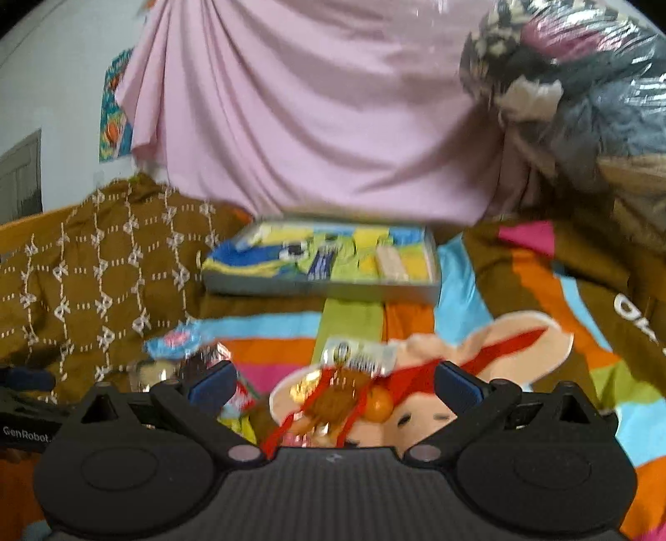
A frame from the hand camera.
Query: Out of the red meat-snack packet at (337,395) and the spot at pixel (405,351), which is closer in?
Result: red meat-snack packet at (337,395)
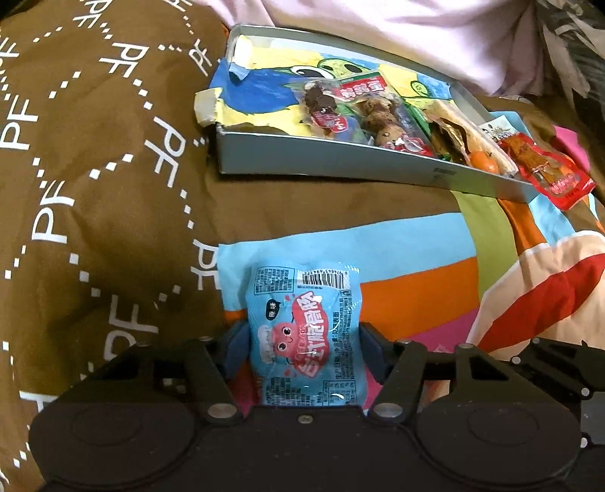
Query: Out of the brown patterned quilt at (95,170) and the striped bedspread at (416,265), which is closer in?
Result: brown patterned quilt
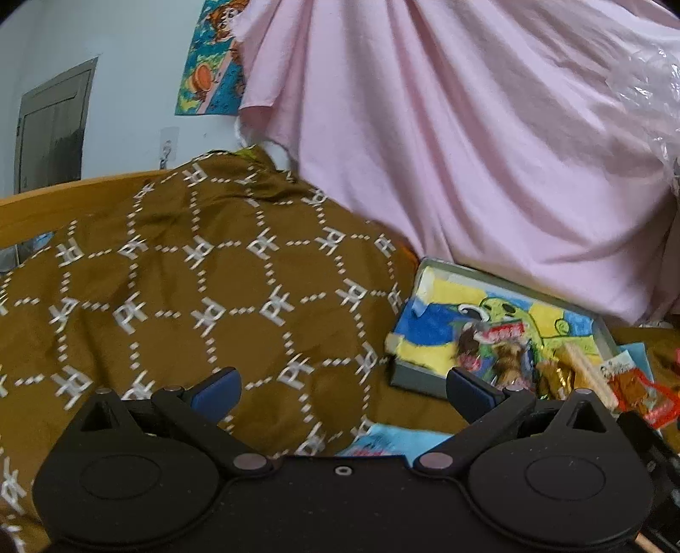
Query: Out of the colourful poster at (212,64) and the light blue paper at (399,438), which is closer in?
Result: light blue paper
